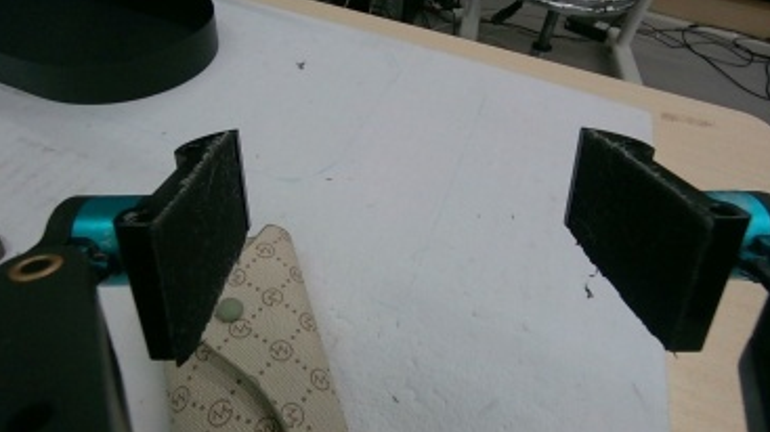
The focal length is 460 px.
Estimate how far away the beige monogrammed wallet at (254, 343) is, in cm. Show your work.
Actual size ~ 5.8 cm
Edge pixels: (166, 370), (315, 326)
Size in pixels = sqrt((315 - 166)**2 + (370 - 326)**2) = 155 px
Depth = focal length * actual size / size in pixels = 460 * 5.8 / 155 = 17.2 cm
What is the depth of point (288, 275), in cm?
20.0
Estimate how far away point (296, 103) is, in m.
0.34
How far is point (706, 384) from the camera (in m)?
0.21
